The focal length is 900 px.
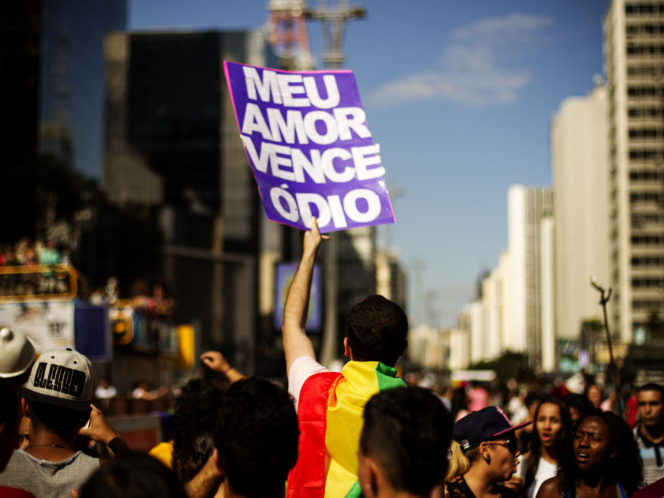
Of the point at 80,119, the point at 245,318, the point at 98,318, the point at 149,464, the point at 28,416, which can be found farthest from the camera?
the point at 245,318

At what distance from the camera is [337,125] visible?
5375mm

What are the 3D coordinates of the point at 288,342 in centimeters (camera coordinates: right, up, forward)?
(-20, -44, 423)

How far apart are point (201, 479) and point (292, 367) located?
95cm

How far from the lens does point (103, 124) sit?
7523 centimetres

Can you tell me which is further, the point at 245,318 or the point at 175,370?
the point at 245,318

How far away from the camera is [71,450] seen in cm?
366

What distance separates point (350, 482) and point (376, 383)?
412mm

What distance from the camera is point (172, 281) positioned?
71.9 metres

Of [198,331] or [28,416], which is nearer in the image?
[28,416]

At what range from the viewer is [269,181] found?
5.04 m

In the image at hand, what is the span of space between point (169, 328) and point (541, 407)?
3984 cm

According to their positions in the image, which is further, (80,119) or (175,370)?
(80,119)

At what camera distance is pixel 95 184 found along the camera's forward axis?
57.3m

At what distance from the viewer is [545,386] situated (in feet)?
75.2

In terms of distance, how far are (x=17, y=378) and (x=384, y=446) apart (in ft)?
7.07

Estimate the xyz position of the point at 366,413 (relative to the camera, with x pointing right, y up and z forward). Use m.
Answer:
(0.11, -0.50, 2.74)

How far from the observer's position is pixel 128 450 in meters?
2.51

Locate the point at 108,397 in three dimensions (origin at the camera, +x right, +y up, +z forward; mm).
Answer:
(-5284, -3505, 21356)

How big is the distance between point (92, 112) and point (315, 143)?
219 ft

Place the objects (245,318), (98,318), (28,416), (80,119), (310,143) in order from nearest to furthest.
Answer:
(28,416), (310,143), (98,318), (80,119), (245,318)

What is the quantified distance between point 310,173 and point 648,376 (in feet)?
34.2

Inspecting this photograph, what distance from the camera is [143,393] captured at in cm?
2359
